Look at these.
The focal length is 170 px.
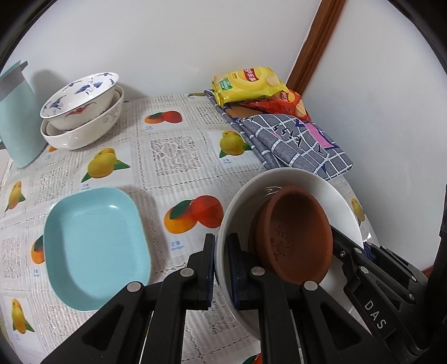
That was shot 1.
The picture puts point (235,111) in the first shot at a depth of 392 millimetres.
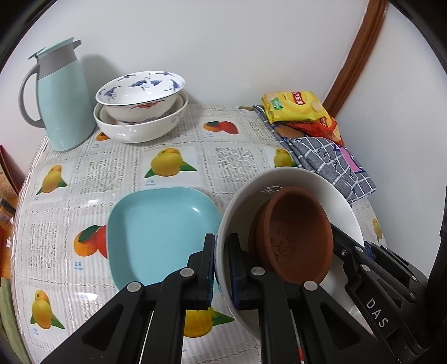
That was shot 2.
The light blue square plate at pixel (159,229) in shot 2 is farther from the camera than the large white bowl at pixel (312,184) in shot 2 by 87 millimetres.
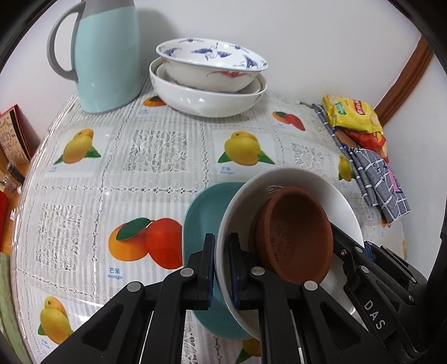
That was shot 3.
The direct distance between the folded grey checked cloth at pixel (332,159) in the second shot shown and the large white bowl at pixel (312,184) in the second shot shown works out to 336 millimetres.
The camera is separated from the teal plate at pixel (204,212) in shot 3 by 147 millimetres.
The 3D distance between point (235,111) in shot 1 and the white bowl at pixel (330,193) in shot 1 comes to 343 millimetres.
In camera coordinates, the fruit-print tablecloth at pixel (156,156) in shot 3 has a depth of 204 millimetres.
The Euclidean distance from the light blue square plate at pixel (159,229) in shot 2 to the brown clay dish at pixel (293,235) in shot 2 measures 163 millimetres.
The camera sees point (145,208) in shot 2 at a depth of 213 millimetres.
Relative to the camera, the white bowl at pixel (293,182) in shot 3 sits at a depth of 124 millimetres.
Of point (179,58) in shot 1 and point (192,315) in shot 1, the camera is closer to point (192,315) in shot 1.
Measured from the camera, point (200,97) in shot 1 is 423 millimetres away.
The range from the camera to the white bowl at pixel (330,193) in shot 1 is 123 millimetres.
